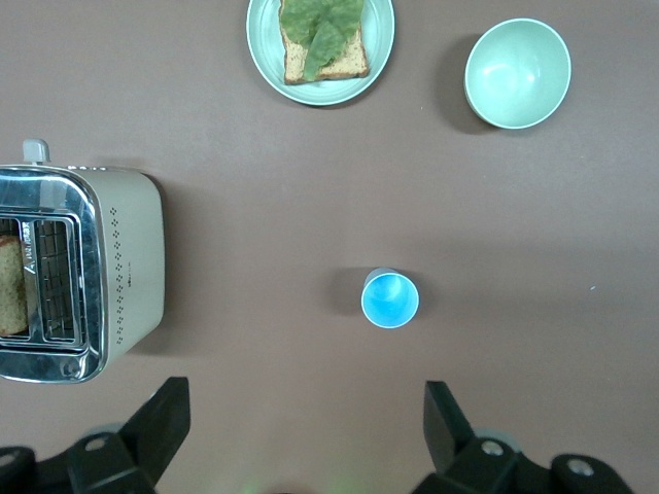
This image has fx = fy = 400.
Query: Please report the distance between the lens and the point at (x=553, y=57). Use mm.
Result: 520
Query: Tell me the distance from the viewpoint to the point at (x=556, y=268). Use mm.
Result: 609
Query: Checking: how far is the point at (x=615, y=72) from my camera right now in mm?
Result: 559
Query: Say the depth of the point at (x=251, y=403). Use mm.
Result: 658
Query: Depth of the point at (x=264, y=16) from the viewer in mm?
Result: 542
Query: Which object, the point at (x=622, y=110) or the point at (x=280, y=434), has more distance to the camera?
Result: point at (x=280, y=434)
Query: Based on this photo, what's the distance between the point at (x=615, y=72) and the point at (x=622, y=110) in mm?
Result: 54
